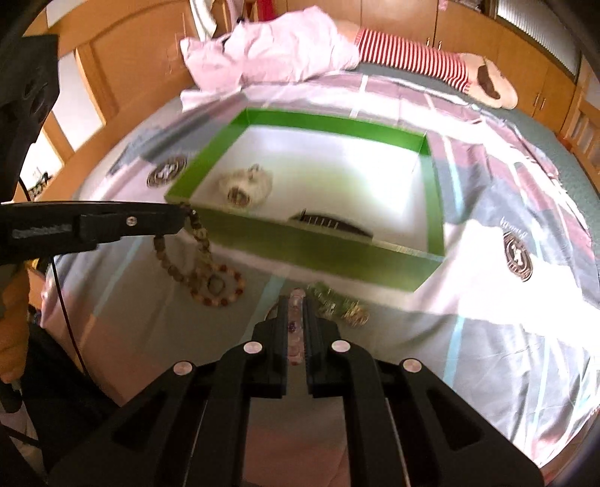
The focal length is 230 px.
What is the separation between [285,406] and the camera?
0.543 feet

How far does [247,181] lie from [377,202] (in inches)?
6.45

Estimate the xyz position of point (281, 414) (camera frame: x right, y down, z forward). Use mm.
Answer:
(-13, 149, 162)

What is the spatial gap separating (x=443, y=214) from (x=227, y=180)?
0.256m

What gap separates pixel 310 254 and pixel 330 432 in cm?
16.7

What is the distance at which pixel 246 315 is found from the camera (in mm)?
215

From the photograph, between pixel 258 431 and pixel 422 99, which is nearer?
pixel 258 431

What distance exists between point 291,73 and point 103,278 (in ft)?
2.126

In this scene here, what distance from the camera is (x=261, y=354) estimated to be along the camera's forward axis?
0.076m

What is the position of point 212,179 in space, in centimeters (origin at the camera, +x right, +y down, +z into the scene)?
(-11.3, -8.7, 28.9)

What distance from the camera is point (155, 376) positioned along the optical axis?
0.177 metres

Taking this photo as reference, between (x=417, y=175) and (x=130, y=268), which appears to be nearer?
(x=130, y=268)

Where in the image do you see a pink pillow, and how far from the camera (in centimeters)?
(270, 49), 48.5 centimeters

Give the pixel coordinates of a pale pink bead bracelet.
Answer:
[295, 318]

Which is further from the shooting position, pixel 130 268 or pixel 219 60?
pixel 219 60

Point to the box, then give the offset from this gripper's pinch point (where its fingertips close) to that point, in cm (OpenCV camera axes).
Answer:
[319, 255], offset (2.0, -2.6, 8.0)

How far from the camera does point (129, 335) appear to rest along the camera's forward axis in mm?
200

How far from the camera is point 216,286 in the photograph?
233 millimetres

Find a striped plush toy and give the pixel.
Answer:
[420, 56]

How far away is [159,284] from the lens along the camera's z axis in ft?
0.771

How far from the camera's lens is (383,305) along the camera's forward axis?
21.3cm
